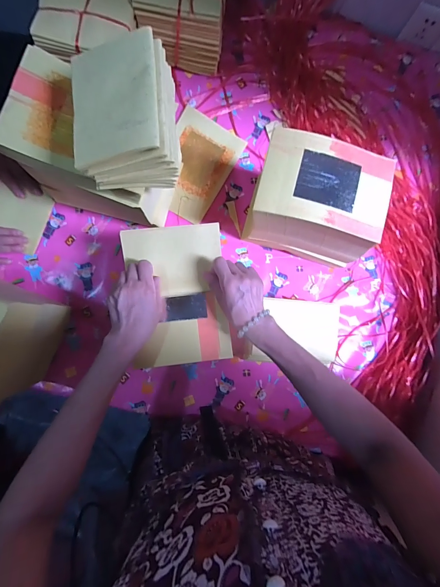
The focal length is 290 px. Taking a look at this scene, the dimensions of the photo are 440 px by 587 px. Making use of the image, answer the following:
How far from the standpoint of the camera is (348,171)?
0.502 meters

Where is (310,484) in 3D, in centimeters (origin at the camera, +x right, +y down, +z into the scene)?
(9.2, 19.5, 29.8)

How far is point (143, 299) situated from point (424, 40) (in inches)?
35.75

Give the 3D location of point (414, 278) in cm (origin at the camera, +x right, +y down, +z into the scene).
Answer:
(42.5, -3.3, 63.8)

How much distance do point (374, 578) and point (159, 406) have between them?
46.8 cm

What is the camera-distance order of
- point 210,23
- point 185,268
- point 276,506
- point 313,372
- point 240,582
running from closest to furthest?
1. point 240,582
2. point 276,506
3. point 313,372
4. point 185,268
5. point 210,23

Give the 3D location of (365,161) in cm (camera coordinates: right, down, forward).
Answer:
(25.8, -23.4, 51.6)

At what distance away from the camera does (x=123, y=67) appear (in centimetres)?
36.8

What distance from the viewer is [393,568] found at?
0.215 meters

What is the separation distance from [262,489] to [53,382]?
1.589ft

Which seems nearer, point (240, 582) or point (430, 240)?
point (240, 582)

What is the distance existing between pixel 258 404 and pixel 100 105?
1.916ft

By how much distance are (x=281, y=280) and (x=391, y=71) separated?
586 millimetres

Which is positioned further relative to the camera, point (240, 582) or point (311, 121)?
point (311, 121)

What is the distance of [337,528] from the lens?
23.4cm

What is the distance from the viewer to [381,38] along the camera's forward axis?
71.7cm

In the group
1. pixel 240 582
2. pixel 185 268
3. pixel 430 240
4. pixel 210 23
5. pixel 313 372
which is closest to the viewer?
pixel 240 582

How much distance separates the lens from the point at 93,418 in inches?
14.21

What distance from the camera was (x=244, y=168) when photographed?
66.6 centimetres

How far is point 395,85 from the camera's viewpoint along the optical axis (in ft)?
2.318

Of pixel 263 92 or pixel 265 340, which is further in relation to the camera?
pixel 263 92

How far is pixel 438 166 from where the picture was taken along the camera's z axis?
69.7 centimetres

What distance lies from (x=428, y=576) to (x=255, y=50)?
0.913 metres
